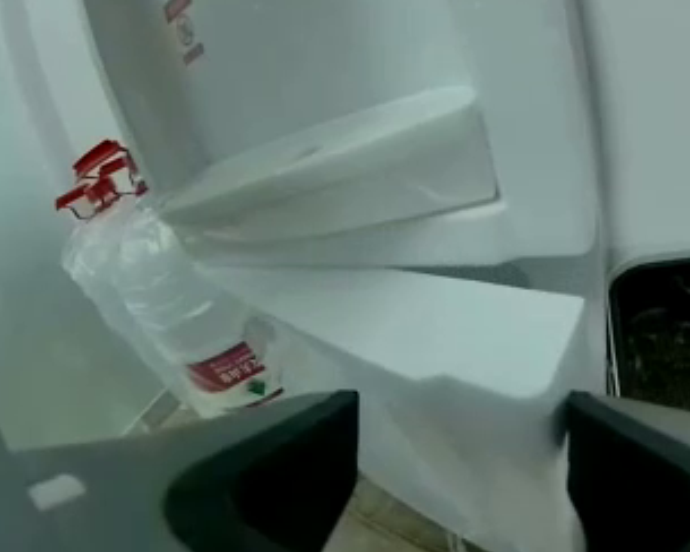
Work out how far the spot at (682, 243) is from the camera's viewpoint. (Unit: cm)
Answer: The spot at (682, 243) sits about 25.6 centimeters away.
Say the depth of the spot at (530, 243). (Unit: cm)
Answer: 10.7 centimeters.
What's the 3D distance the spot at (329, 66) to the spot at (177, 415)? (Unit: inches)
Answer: That's roughly 37.2 inches.
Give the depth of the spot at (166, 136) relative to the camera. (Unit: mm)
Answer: Close to 246 millimeters.
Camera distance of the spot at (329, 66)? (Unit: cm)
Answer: Depth: 14.3 centimeters.
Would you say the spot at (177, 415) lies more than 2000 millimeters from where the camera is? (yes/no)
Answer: no
